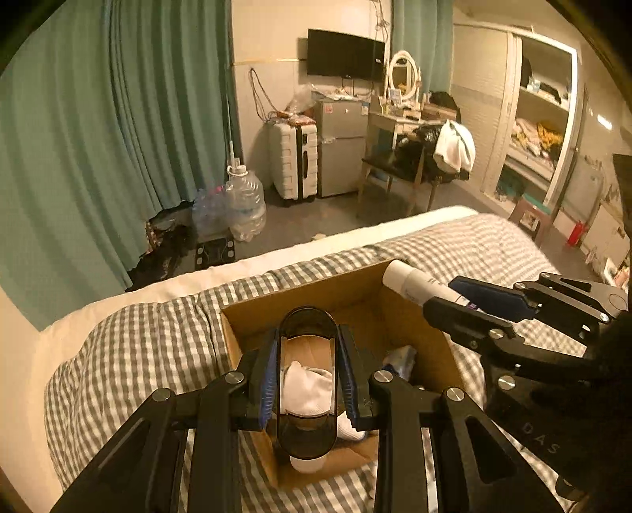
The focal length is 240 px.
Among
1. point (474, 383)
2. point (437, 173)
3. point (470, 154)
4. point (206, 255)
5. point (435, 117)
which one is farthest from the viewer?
point (435, 117)

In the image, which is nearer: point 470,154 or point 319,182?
point 470,154

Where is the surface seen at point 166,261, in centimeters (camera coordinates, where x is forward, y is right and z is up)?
(133.0, -90.4, 4.2)

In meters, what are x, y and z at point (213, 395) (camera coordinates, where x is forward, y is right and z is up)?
(0.066, -0.031, -0.041)

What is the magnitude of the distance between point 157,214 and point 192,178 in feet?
1.394

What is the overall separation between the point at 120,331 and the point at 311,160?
1659mm

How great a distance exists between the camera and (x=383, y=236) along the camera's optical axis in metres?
0.627

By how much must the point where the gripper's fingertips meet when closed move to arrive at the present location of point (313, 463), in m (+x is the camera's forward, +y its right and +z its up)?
(0.031, 0.004, -0.138)

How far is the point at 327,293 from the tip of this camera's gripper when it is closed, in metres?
0.156

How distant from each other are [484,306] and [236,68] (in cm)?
203.3

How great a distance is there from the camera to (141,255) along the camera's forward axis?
1.343m

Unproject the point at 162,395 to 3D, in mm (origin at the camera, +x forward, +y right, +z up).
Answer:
(63, -51, -44)

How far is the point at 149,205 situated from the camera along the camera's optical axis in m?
1.587

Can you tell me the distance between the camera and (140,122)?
3.980 feet

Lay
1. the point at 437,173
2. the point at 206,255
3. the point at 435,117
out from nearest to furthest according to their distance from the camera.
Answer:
the point at 437,173 → the point at 206,255 → the point at 435,117

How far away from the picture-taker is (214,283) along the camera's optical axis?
0.484 meters

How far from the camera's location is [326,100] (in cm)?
145.0

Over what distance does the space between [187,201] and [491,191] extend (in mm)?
3067

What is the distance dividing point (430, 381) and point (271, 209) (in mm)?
1700

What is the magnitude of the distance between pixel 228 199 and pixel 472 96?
8.695 ft

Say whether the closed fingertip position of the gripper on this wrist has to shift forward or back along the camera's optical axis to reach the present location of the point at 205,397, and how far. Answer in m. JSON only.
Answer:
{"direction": "back", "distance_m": 0.066}

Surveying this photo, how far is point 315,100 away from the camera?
1578 mm

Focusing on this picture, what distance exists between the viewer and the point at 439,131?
106.9cm

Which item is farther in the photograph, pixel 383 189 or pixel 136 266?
pixel 383 189

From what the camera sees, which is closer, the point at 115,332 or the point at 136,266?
the point at 115,332

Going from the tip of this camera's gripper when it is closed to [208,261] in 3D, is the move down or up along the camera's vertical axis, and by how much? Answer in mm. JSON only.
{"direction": "up", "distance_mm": 75}

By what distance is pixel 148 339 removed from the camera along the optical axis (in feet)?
0.946
